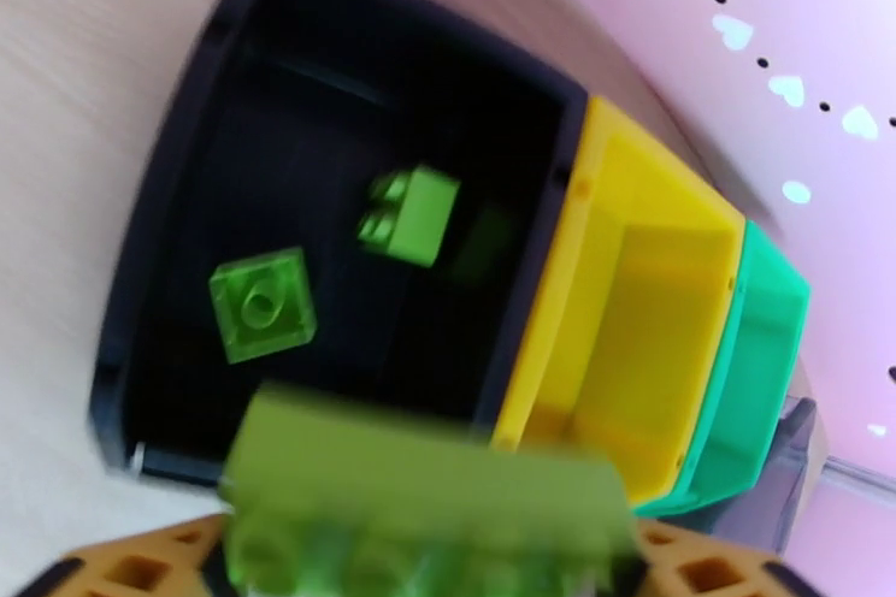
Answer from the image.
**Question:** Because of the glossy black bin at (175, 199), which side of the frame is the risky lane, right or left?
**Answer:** left

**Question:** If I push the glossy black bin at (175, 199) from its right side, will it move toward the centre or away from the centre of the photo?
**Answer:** away from the centre

